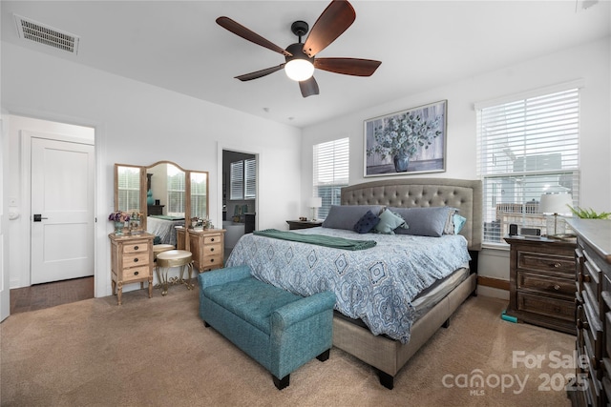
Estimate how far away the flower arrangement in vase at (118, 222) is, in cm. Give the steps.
Edges: (119, 210), (119, 234)
True size: about 29.9 cm
Size in pixels = 234 - 210 = 24 px
Focal length: about 260 px
Distance = focal length * true size / size in pixels = 260 * 29.9 / 24 = 323.9 cm
